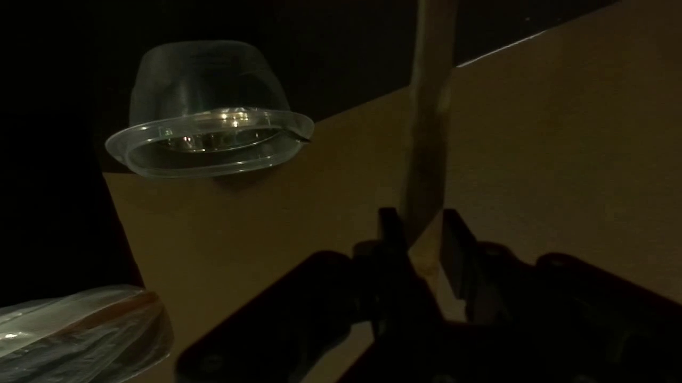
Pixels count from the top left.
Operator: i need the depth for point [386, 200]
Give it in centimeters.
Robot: 56.9
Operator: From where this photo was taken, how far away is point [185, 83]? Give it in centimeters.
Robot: 30.8
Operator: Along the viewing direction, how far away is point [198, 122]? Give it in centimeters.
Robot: 28.5
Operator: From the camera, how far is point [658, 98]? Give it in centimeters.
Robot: 40.2
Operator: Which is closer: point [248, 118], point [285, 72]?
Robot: point [248, 118]
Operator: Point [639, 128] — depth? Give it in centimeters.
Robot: 41.0
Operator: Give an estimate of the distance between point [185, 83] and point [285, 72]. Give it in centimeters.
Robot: 13.3
